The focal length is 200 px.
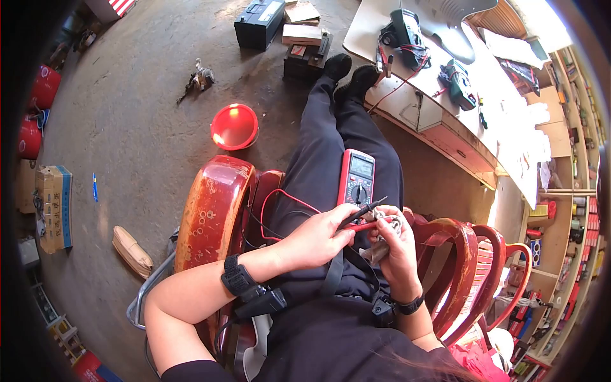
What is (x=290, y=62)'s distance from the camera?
0.752 meters

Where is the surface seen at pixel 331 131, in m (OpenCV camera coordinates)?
(0.045, -0.149, 0.477)

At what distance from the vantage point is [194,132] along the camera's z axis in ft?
2.552

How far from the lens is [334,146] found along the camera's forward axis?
0.463m

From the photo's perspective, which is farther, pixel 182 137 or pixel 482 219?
pixel 482 219

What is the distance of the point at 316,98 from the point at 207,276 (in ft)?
2.126

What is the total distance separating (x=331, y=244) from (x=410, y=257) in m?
0.135

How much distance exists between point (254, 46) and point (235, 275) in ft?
3.463

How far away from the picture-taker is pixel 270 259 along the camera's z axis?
22.4 cm

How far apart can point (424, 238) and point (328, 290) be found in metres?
0.374

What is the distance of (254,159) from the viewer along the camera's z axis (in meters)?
0.818

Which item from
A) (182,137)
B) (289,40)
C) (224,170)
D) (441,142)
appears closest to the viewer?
(224,170)

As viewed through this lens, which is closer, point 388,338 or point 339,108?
point 388,338

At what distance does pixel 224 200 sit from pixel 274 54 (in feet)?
3.064

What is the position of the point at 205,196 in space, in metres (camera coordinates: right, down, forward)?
(-0.163, 0.008, 0.265)

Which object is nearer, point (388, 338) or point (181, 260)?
point (388, 338)

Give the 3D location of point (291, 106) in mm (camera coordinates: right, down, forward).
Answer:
(-103, -395, 850)

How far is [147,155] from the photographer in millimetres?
732

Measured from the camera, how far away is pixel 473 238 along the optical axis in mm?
396

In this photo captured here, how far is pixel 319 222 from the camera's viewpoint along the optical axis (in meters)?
0.258

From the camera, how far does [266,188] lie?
1.732 ft

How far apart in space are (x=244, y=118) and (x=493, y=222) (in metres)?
2.030

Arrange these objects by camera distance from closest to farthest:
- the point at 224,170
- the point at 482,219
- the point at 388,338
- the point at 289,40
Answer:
the point at 388,338, the point at 224,170, the point at 289,40, the point at 482,219
